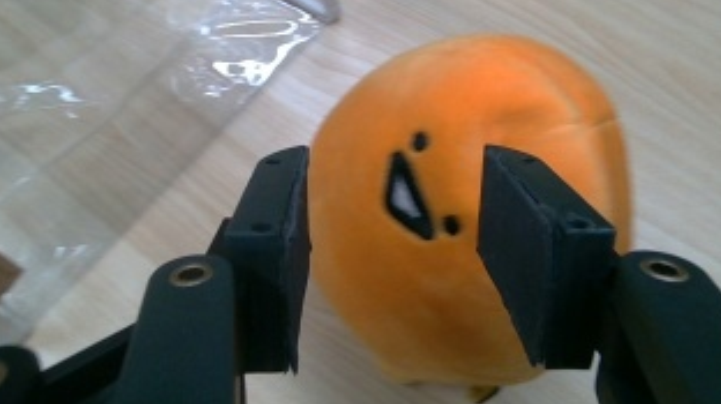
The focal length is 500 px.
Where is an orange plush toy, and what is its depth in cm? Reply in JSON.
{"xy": [470, 93], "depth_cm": 14.8}
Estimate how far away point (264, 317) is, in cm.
7.5
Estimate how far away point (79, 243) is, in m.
0.25
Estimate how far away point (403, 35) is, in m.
0.32
